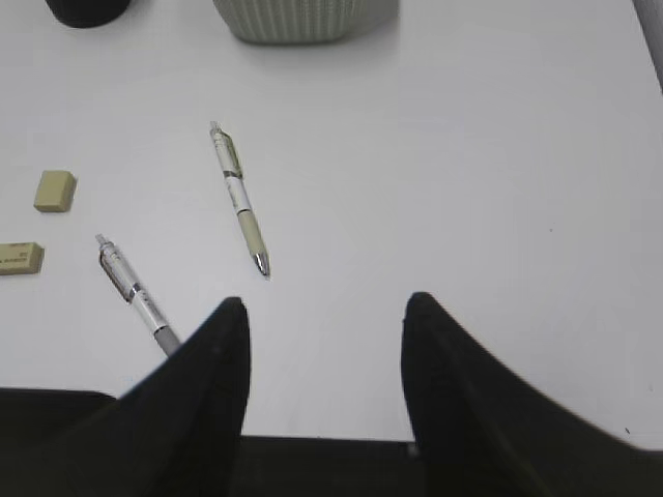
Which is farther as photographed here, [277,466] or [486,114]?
[486,114]

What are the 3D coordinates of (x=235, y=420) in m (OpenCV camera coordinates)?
(-0.020, 0.039, 0.105)

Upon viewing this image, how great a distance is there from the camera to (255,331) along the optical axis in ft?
1.17

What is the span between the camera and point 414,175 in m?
0.41

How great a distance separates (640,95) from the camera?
44.0 cm

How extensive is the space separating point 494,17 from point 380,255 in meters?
0.27

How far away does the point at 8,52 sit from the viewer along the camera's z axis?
0.47m

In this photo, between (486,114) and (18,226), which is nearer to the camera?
(18,226)

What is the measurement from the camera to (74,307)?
1.200ft

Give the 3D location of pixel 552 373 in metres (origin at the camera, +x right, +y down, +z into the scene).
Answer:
(0.146, 0.096, 0.342)

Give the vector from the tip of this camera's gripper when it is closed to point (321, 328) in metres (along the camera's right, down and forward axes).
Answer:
(-0.007, 0.044, 0.235)

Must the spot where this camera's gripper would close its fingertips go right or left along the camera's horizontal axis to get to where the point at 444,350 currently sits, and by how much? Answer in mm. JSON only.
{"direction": "right", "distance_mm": 21}

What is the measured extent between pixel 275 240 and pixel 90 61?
0.827 feet

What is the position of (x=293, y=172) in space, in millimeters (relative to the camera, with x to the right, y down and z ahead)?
(-33, -46, 411)

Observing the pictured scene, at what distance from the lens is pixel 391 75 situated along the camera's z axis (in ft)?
1.49

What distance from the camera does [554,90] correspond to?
44.4 centimetres

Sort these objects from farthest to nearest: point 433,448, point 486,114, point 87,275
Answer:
1. point 486,114
2. point 87,275
3. point 433,448

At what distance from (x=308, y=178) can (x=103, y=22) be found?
0.26 m

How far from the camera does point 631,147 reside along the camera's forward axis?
0.42m

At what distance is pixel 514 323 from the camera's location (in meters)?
0.36

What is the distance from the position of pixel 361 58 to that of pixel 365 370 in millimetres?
277

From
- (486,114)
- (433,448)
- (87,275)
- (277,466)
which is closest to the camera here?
(433,448)

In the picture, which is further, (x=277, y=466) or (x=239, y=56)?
(x=239, y=56)

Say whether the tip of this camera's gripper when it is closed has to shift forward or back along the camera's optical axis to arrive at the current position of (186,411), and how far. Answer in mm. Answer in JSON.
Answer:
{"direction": "back", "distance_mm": 47}

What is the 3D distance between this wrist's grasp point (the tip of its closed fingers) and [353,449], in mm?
240

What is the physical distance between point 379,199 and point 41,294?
0.848 ft

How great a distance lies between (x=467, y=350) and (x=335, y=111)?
0.37m
